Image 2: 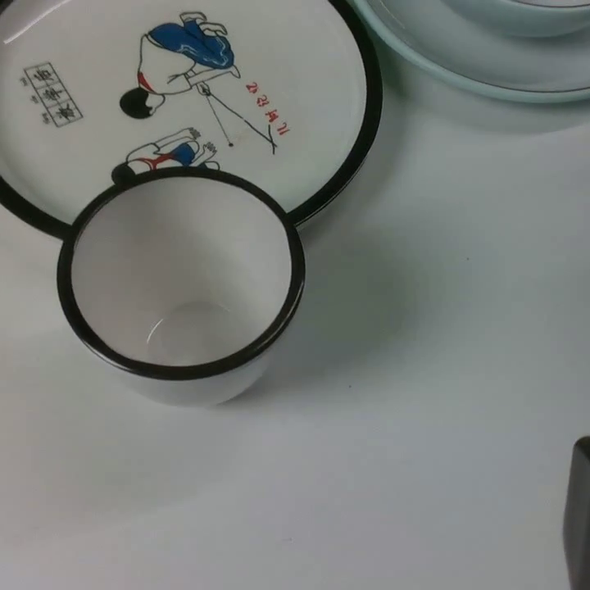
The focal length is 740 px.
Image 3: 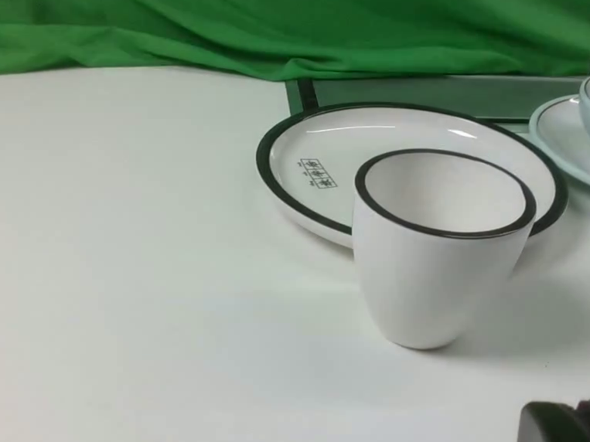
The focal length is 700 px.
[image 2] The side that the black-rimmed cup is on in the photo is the left.
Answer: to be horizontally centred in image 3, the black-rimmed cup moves left.
